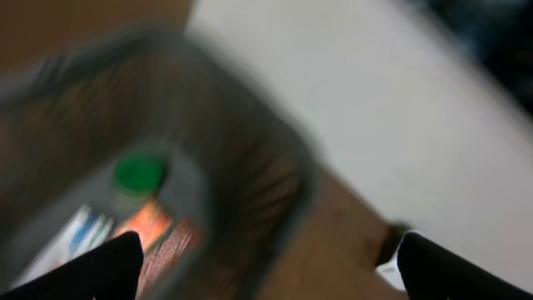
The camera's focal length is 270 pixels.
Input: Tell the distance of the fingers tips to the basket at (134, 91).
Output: about 0.37 metres
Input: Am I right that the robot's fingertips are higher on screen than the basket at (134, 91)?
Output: no
